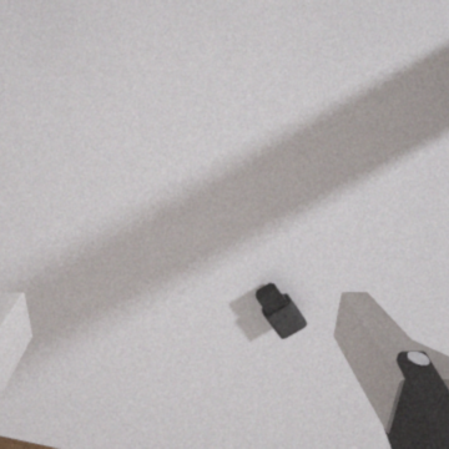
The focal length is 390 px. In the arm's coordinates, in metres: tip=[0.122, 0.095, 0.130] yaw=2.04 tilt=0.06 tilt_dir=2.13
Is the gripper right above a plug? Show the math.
Plug: at (280, 311)
Going straight down, the gripper lands at: (170, 200)
Gap right in the image: about 0.067 m
Gap up in the image: about -0.071 m
Image right, in the arm's axes = (cos(yaw), sin(yaw)) = (cos(2.04), sin(2.04)) = (-0.452, 0.892)
Image up, in the arm's axes = (-sin(yaw), cos(yaw)) = (-0.892, -0.452)
Move = gap right * image right + gap up * image up = 0.067 * (-0.452, 0.892) + (-0.071) * (-0.892, -0.452) = (0.033, 0.092) m
Goal = tip + move = (0.122, 0.095) + (0.033, 0.092) = (0.155, 0.187) m
Length of the move = sqrt(0.033^2 + 0.092^2) = 0.098 m
Lined up (within 0.02 m)? 0.098 >= 0.02, so no
